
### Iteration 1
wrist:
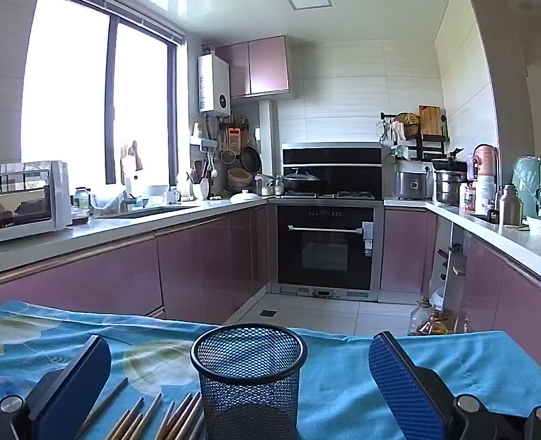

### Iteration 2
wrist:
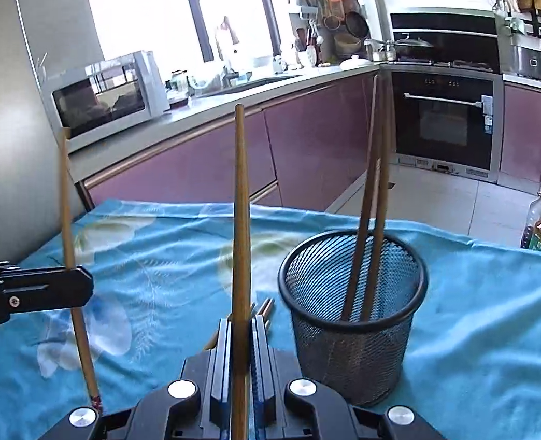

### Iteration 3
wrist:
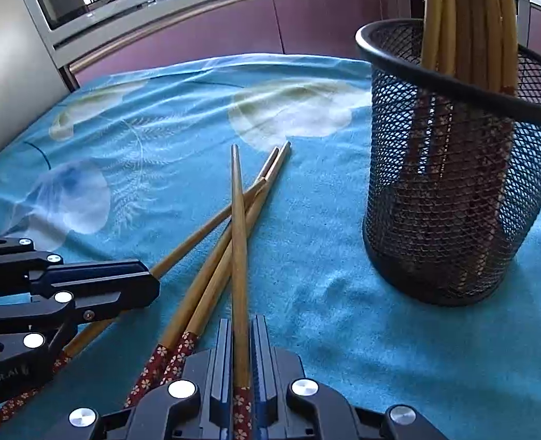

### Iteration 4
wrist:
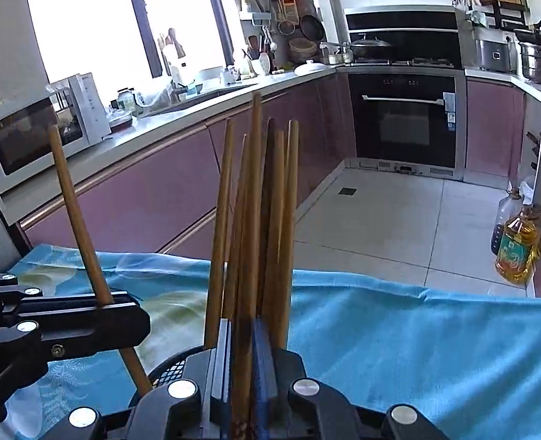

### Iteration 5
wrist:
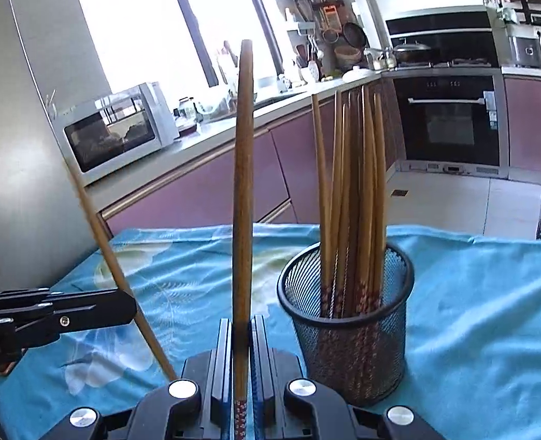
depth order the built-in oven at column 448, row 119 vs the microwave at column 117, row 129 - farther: the built-in oven
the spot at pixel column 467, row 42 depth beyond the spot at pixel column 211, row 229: 4.3 feet
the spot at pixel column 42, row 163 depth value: 1.8 feet
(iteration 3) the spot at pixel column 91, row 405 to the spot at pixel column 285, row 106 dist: 0.8 feet
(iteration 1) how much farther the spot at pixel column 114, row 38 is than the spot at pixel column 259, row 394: 5.1 feet
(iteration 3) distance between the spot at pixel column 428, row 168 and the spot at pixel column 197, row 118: 0.7 feet
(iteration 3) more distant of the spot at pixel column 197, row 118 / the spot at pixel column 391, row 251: the spot at pixel column 197, row 118
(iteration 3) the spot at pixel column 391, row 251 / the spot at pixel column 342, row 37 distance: 5.2 feet
